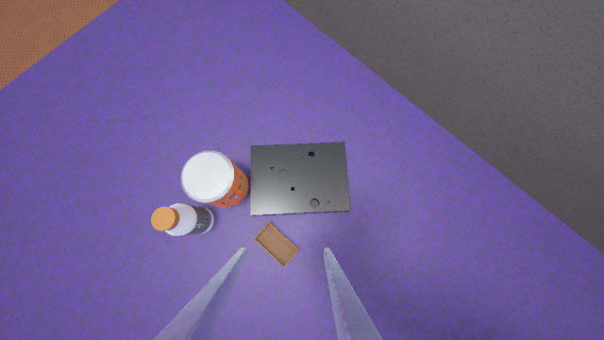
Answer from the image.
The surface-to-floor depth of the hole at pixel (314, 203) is 2 cm.
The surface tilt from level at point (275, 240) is 0 degrees.
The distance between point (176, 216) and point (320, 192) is 22 cm.
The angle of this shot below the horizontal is 78 degrees.
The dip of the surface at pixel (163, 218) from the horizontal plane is 0 degrees.
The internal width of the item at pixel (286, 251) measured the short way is 3 cm.
